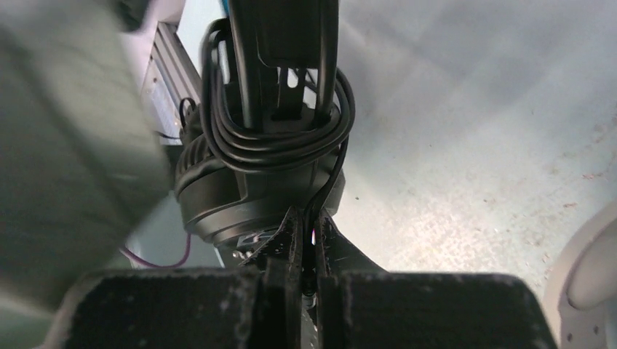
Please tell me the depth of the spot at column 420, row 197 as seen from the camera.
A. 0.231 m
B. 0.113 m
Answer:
A.
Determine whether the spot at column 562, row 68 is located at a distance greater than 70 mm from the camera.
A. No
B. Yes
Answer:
B.
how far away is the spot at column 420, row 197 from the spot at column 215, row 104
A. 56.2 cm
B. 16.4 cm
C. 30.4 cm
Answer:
B.
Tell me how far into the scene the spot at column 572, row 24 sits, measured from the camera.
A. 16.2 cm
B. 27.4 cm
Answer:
A.
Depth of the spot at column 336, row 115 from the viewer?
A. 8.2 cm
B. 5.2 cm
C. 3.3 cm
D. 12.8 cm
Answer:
D.
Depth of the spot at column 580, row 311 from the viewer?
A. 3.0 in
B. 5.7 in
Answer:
B.
